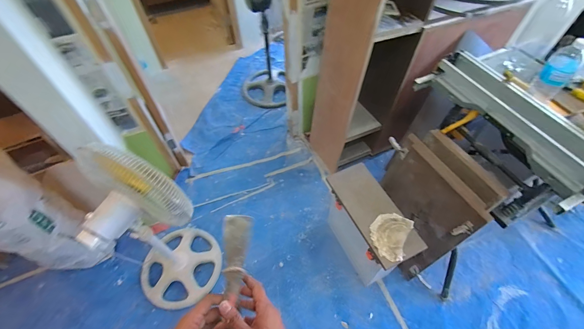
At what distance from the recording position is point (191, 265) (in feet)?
4.754

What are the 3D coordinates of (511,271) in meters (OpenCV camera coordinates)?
(1.160, 0.567, 1.473)

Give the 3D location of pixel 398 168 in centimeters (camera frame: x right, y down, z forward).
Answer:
(50.4, 1.7, 131.6)

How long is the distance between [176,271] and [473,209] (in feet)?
4.527

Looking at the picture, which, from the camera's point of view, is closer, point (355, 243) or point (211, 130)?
point (355, 243)

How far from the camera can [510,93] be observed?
921mm

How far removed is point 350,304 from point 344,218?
17.44 inches

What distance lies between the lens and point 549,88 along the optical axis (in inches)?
34.00

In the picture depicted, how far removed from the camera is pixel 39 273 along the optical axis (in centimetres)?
145.5

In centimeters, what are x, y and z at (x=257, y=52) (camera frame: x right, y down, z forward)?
(-33.4, -107.2, 266.4)

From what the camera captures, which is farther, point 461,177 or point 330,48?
point 330,48

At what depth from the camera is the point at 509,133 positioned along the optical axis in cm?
91.2

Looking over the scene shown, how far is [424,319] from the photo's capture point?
1.345 metres

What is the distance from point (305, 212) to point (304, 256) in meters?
0.267

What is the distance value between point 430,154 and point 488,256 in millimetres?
824

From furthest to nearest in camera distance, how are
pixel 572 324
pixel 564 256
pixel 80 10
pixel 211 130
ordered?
1. pixel 211 130
2. pixel 564 256
3. pixel 572 324
4. pixel 80 10

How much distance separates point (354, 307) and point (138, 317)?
1.073 m

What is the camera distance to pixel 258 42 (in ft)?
8.960

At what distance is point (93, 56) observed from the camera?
3.593 feet

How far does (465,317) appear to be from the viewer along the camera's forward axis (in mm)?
1371

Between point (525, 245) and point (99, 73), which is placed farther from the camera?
point (525, 245)

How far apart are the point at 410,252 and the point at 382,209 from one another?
20.0cm

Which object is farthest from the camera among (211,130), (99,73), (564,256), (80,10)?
(211,130)
